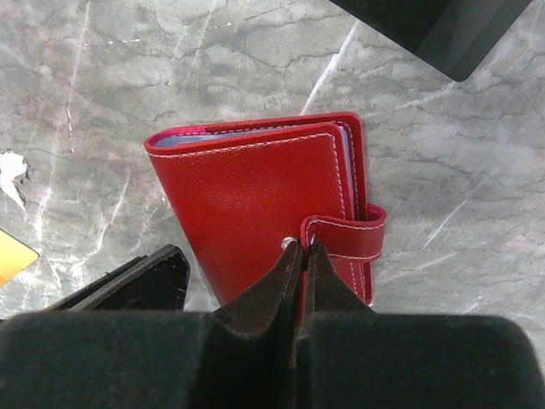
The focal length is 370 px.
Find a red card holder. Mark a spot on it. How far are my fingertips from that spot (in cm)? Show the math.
Where the fingertips would meet: pixel (307, 249), depth ≈ 14.9 cm
Red card holder: pixel (263, 178), depth ≈ 13.9 cm
Ahead = object depth - fingertip depth = 13.9 - 14.9 = -1.0 cm
Right of the fingertips ≈ -1.6 cm
Down from the fingertips ≈ -2.8 cm
Straight-line distance = sqrt(ahead^2 + right^2 + down^2) = sqrt((-1.0)^2 + (-1.6)^2 + (-2.8)^2) = 3.4 cm
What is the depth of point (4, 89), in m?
0.14
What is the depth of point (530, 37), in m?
0.11
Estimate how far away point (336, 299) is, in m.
0.09
